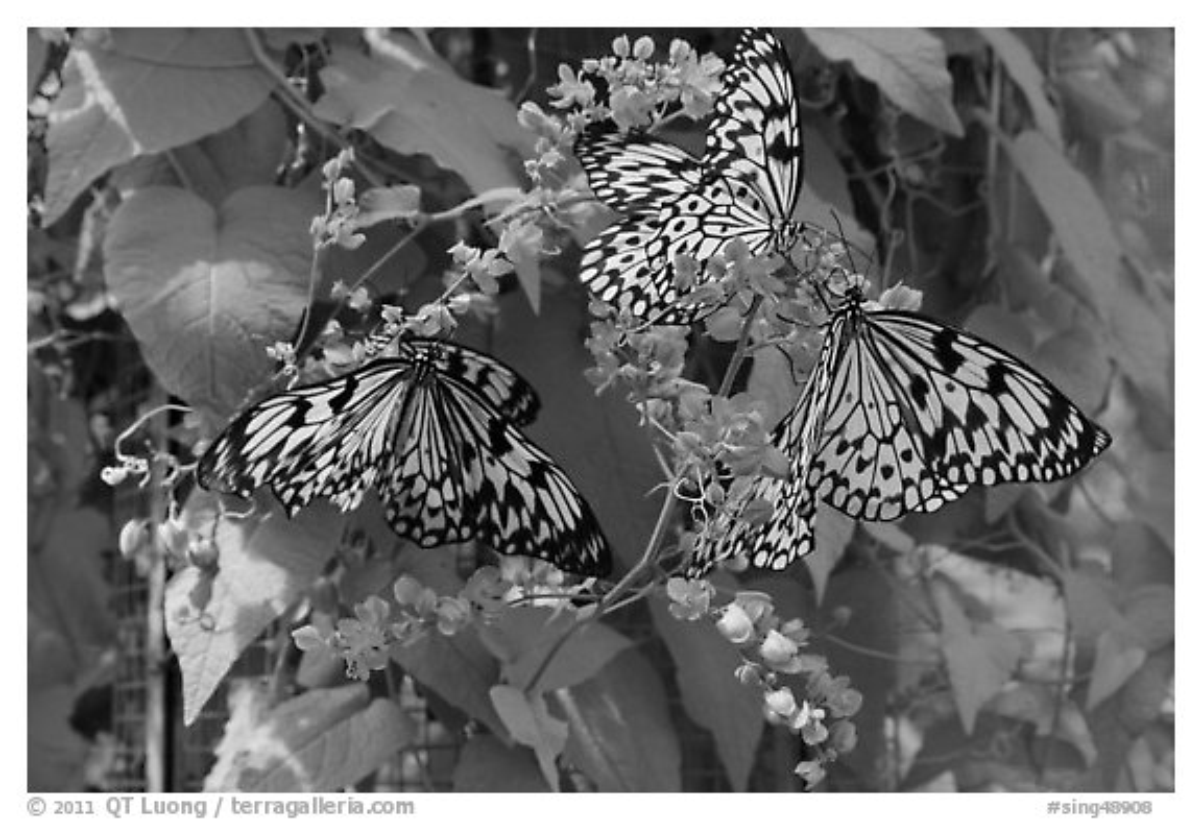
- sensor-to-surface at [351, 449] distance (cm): 71.4
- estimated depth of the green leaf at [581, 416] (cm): 77.0
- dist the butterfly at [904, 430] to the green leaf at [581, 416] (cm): 12.6
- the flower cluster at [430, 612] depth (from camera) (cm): 69.1
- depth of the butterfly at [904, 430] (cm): 68.6
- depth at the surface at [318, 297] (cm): 74.8
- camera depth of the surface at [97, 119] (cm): 76.4
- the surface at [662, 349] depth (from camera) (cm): 65.1
